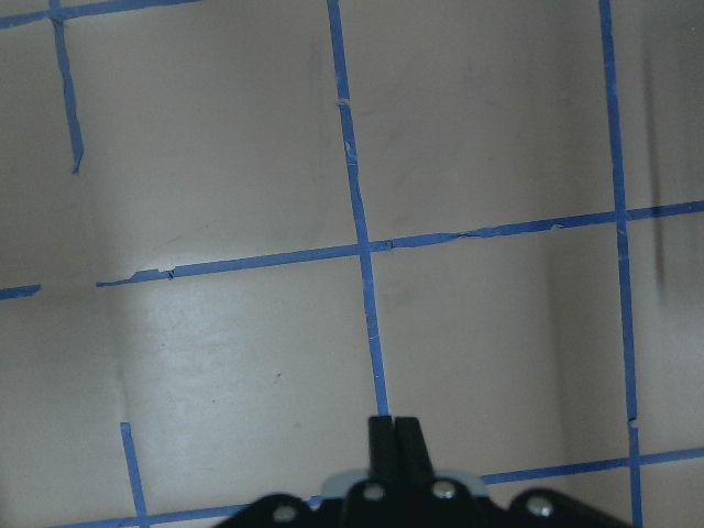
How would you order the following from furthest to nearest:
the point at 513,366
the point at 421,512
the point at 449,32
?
the point at 513,366, the point at 449,32, the point at 421,512

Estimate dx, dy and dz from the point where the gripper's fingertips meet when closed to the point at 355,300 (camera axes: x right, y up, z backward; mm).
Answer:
(-13, 23, -314)

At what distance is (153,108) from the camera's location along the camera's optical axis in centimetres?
45.3

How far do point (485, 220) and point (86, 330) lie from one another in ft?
1.265

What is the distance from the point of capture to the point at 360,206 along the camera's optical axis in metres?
0.464

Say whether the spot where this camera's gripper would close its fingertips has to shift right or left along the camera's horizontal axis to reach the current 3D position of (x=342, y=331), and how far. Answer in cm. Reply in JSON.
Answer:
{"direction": "left", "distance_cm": 2.6}

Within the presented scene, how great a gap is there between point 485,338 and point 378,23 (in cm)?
30.1

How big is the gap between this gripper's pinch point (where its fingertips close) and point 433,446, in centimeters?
35.7

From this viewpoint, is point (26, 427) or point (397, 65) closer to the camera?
point (397, 65)

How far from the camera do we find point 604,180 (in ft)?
1.517

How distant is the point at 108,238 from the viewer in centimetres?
46.6

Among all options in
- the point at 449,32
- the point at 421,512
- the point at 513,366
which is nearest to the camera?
the point at 421,512

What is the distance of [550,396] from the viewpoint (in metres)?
0.485

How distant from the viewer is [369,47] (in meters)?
0.448

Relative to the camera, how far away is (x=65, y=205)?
46.2 centimetres

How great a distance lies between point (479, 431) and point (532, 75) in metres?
0.334

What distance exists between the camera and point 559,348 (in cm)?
48.0

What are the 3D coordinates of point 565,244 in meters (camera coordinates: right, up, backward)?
(0.191, 0.015, -0.469)

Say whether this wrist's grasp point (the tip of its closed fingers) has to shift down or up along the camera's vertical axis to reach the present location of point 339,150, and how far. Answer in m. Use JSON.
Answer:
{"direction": "up", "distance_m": 0.160}

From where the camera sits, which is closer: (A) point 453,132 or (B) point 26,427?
(A) point 453,132

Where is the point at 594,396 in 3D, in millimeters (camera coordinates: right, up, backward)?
(226, -130, -486)

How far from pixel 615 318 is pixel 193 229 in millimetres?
402

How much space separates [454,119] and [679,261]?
0.813ft

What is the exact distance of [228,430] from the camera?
0.488 metres

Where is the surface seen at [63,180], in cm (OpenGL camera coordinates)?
(-26.8, 7.2, -46.0)

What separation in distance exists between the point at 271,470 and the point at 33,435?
9.11 inches
